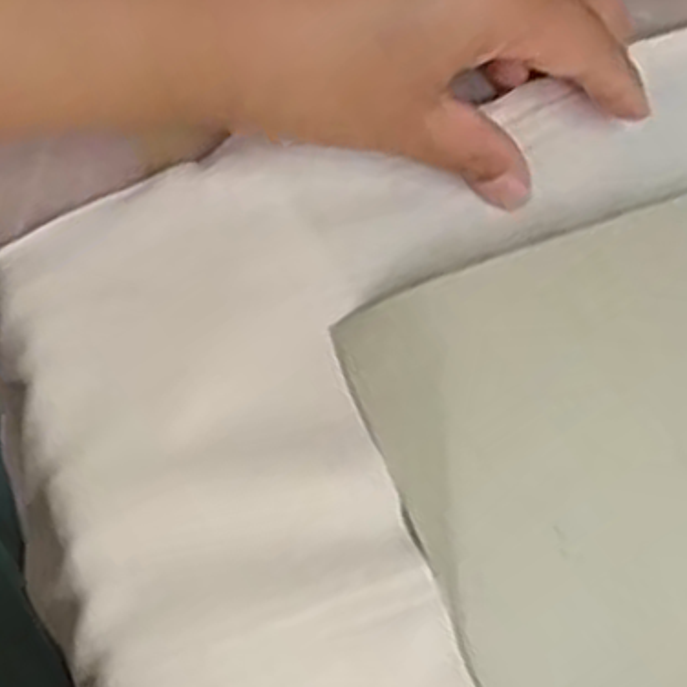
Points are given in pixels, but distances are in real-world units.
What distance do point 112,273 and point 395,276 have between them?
7.7 centimetres

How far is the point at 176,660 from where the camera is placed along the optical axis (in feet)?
0.992

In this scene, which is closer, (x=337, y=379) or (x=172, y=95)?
(x=172, y=95)

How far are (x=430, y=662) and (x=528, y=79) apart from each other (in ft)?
0.535

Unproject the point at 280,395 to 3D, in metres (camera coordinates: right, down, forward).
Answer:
(-0.017, 0.014, 0.328)

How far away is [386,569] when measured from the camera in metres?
0.318

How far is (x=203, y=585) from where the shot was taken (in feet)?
1.012

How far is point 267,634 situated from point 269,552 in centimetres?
2.0

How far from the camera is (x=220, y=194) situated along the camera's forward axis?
33.4 centimetres

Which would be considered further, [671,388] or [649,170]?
[649,170]

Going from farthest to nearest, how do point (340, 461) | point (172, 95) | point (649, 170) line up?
point (649, 170), point (340, 461), point (172, 95)

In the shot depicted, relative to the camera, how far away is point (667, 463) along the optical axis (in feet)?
1.076

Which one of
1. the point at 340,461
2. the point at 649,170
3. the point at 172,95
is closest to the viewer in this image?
the point at 172,95

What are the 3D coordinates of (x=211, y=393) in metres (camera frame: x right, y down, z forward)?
(-0.034, 0.013, 0.322)

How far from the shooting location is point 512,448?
0.328 m

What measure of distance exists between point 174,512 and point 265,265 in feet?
0.231

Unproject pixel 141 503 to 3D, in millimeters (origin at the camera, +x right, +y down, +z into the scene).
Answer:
(-51, 40, 313)

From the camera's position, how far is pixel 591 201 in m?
0.363

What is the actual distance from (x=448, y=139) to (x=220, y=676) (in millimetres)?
146

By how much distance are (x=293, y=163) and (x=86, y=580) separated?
0.408 feet

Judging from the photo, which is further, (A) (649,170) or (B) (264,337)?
(A) (649,170)

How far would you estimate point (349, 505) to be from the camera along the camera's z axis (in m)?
0.322

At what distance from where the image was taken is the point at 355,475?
325 mm
